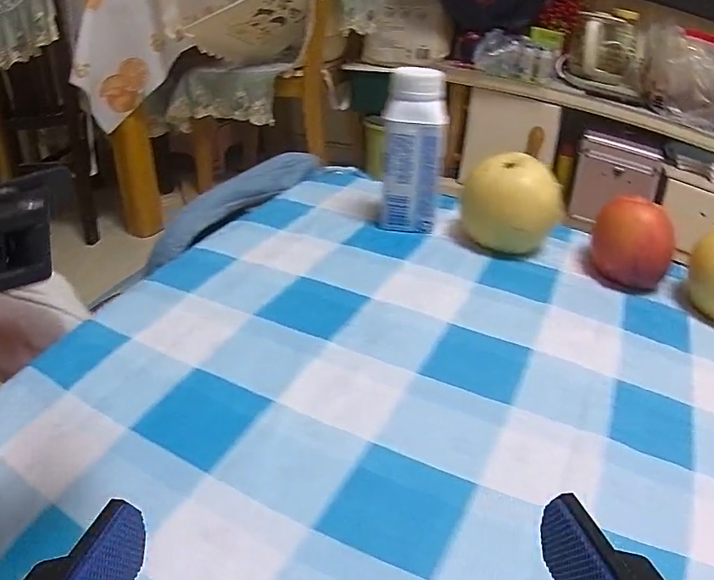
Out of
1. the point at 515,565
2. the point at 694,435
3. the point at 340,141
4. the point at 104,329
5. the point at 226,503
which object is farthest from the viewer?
the point at 340,141

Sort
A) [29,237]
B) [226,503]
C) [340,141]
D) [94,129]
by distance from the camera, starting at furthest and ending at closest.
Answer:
1. [340,141]
2. [94,129]
3. [226,503]
4. [29,237]

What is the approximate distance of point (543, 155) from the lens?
129.6cm

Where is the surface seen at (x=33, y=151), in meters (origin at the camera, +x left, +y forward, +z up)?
(1.059, 1.455, 0.497)

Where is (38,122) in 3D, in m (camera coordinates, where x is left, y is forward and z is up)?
(0.916, 1.270, 0.522)

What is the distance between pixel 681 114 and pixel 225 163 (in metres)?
1.386

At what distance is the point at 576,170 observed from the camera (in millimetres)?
1242

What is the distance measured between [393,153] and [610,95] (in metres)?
1.083

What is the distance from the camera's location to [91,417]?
249 mm

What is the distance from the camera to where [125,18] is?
109.7 cm

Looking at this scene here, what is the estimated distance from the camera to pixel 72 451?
0.228 metres

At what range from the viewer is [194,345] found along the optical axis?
30.4 centimetres

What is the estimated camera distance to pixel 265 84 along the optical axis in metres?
1.345

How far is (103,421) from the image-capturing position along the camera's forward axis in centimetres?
24.7

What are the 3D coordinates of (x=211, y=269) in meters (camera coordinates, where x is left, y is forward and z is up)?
(0.108, 0.380, 0.017)

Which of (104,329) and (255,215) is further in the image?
(255,215)

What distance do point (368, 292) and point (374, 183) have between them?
0.689 feet

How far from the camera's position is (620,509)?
208mm

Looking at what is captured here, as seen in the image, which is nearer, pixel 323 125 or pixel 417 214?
pixel 417 214

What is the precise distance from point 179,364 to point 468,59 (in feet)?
4.270

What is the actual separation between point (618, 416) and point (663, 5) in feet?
4.851

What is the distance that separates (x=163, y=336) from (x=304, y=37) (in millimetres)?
1256

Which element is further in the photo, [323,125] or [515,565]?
[323,125]
